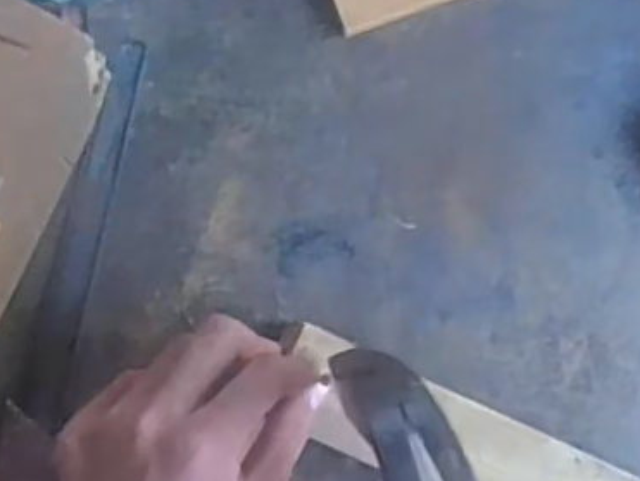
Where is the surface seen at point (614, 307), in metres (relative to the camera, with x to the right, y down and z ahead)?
(0.159, 0.036, 0.521)

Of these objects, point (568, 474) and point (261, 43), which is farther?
point (261, 43)

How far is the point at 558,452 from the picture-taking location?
0.45m

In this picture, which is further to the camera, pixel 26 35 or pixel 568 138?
pixel 568 138

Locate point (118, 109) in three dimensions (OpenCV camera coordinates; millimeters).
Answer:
(-104, -67, 499)

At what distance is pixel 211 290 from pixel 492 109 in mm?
178

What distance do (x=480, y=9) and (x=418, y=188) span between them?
102 mm

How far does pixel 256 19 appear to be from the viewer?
20.14 inches

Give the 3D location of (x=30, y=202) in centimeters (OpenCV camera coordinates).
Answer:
(-13.8, -1.8, 45.9)

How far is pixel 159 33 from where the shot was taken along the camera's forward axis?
0.51 m

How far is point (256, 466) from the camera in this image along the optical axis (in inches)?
15.79

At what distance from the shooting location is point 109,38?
501mm

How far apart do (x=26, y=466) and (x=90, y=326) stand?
0.246 ft

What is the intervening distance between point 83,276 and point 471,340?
20.5cm

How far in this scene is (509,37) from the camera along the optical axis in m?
0.52

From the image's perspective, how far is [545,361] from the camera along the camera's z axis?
51.3 cm

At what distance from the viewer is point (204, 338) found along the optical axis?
0.41m

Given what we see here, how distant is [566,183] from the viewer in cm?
52.2

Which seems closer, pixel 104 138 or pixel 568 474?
pixel 568 474

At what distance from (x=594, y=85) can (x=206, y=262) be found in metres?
0.23

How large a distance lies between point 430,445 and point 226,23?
0.28 metres
